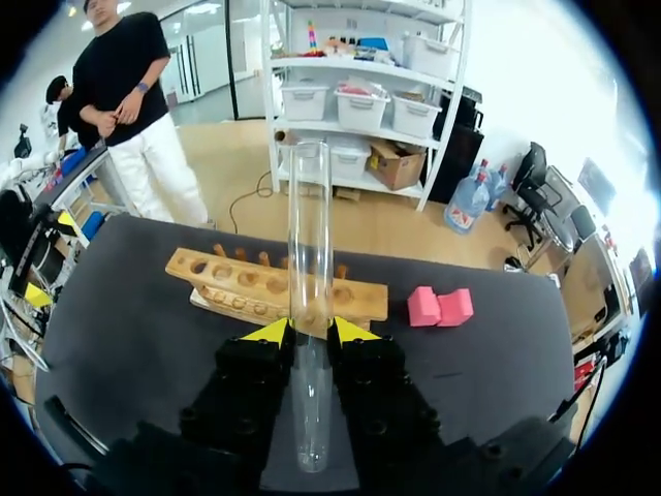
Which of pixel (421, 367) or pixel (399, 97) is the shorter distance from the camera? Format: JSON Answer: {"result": "pixel (421, 367)"}
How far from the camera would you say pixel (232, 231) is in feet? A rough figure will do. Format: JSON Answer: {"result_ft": 5}
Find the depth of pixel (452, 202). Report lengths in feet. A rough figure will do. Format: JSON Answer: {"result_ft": 5}
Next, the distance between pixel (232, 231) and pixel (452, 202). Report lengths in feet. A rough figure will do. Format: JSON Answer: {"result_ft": 5}
